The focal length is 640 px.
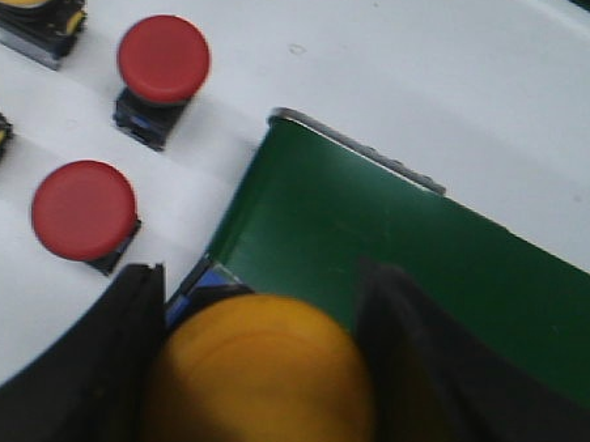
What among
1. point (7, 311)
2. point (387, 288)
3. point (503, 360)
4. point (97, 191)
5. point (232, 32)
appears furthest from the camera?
point (232, 32)

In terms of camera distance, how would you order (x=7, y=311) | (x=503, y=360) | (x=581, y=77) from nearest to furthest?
(x=503, y=360), (x=7, y=311), (x=581, y=77)

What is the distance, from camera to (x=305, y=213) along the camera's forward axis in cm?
26.2

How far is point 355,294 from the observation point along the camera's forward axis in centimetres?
26.2

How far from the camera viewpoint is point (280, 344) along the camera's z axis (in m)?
0.104

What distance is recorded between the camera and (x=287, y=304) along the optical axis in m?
0.110

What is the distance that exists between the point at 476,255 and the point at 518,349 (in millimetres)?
41

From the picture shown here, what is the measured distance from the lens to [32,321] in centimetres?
29.5

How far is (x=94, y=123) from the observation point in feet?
1.035

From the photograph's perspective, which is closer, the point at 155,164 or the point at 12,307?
the point at 12,307

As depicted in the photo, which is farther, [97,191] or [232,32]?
[232,32]

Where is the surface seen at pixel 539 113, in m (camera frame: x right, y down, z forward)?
(0.141, -0.063, 0.379)

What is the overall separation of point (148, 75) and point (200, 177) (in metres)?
0.084

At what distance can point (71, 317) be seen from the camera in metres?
0.299

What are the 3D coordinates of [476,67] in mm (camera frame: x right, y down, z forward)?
(105, -89, 374)

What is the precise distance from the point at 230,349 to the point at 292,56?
0.881 feet

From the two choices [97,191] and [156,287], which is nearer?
[156,287]

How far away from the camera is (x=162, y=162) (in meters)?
0.321

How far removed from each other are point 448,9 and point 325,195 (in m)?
0.177

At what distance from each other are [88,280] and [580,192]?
27.2cm

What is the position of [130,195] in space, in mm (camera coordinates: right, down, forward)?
(-63, -10, 242)

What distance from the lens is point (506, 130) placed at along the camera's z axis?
0.372 m
